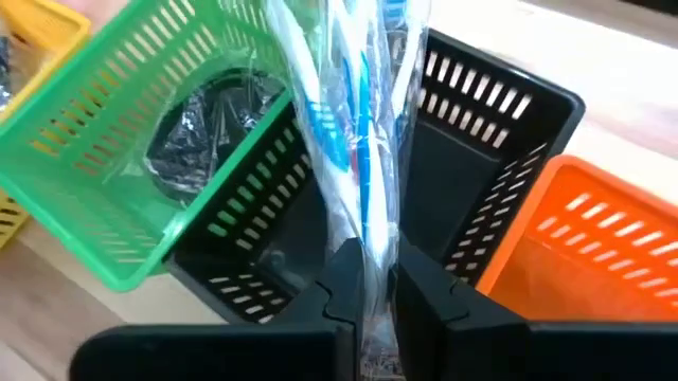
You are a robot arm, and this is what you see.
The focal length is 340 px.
Question: Any idea how far the spot at <259, 202> is from the spot at <277, 160> (inches)?
Answer: 0.9 in.

Question: If I'm looking through this camera, how far away is the spot at <229, 48> (inches)?
Answer: 9.0 in.

Question: Determine the additional camera distance of the spot at <585, 20> over the spot at <355, 121>. (in inches)
Answer: 4.4 in.

Question: When you look at this picture and think about how far things are from the camera, which would you say is nearer, the spot at <277, 160> or the spot at <216, 32>?
Answer: The spot at <277, 160>.

Question: Depth estimate for the spot at <259, 202>, please. (in inches)
Answer: 6.7 in.

Question: Next, the distance between the spot at <585, 20> and the spot at <466, 52>. (in inches)
Answer: 5.0 in.

Question: Determine the distance from the spot at <355, 121> to the spot at <229, 48>. (in inches)
Answer: 6.4 in.

Question: Looking at this photo, what's the depth of the spot at <466, 52> (inches)?
Answer: 6.1 in.

